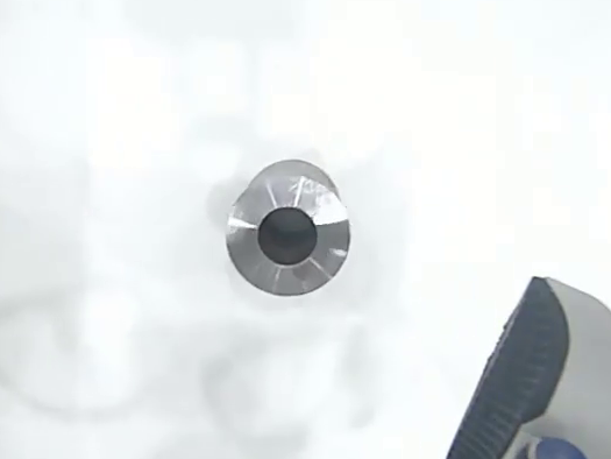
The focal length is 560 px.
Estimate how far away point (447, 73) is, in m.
0.199
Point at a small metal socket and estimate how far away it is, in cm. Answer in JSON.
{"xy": [286, 230], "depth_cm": 17.2}
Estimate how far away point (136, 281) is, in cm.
23.7
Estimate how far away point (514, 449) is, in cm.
7.9
